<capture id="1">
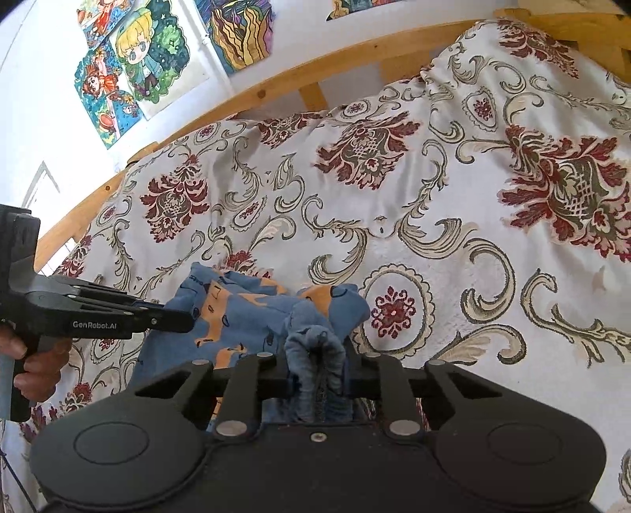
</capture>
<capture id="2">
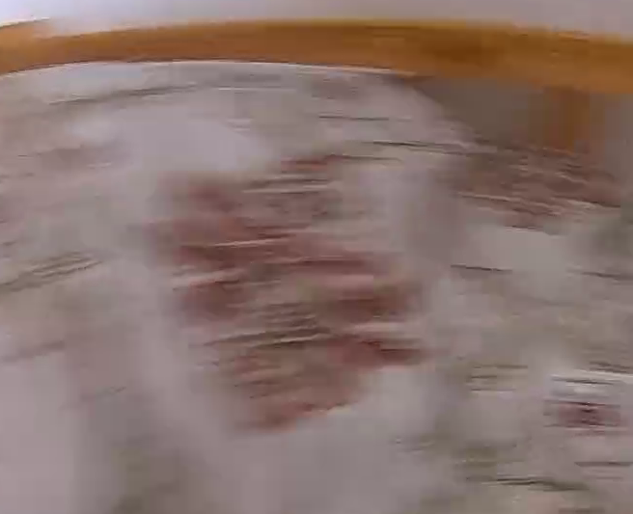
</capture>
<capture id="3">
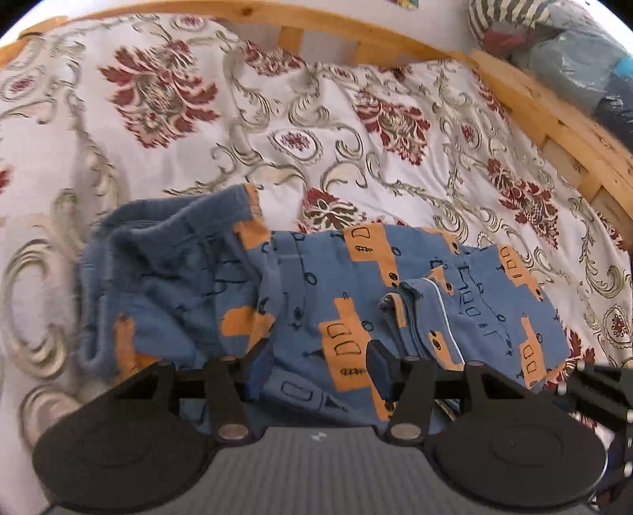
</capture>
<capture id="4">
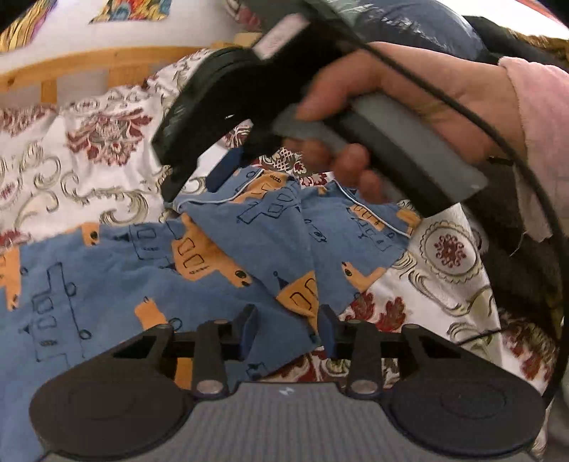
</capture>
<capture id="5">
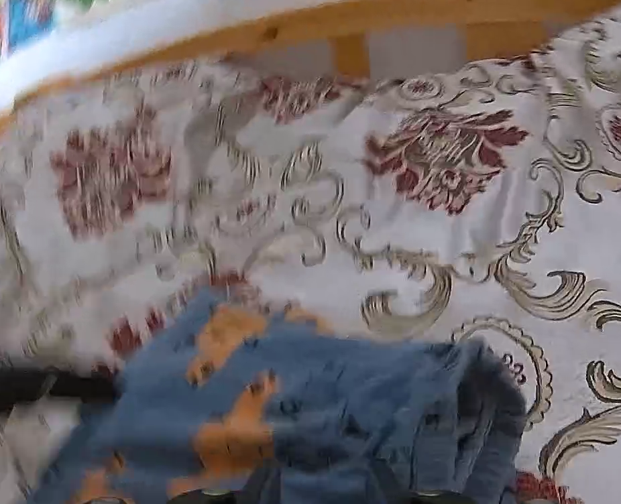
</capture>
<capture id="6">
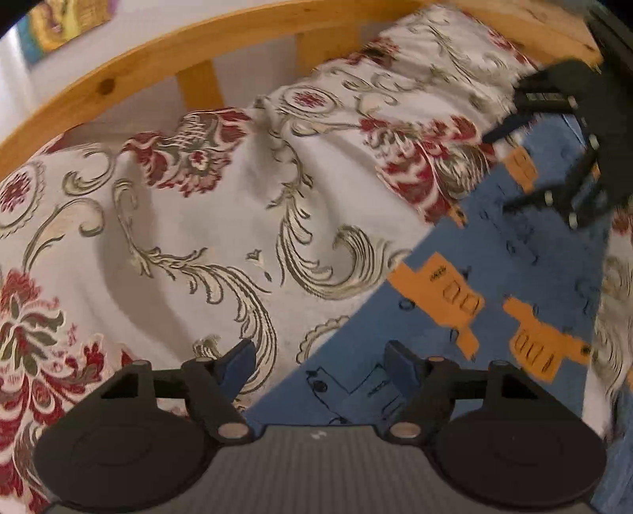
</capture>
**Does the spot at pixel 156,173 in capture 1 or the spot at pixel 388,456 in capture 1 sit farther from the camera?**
The spot at pixel 156,173 in capture 1

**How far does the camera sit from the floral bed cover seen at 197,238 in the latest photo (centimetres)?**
Roughly 20.8 centimeters

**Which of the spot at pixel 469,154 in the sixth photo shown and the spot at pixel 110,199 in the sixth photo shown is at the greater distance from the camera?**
The spot at pixel 469,154 in the sixth photo shown

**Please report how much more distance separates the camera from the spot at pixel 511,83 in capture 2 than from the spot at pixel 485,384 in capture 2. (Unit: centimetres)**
Roughly 22.5 centimeters

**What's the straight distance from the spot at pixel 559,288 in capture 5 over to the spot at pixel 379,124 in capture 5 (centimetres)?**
Roughly 30.4 centimeters

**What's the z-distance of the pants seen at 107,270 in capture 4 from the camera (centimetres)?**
Roughly 16.3 centimeters

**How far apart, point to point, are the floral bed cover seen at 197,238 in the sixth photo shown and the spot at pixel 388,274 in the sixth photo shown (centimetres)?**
Roughly 14.2 centimeters

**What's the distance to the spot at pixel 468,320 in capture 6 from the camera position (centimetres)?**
Roughly 17.5 centimeters

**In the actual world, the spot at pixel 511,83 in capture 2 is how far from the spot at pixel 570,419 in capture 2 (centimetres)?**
Roughly 36.0 centimeters

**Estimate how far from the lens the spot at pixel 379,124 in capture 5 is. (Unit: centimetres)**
Roughly 53.6 centimeters

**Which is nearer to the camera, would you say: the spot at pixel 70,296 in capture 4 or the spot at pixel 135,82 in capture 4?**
The spot at pixel 70,296 in capture 4

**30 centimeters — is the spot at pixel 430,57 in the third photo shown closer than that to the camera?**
No

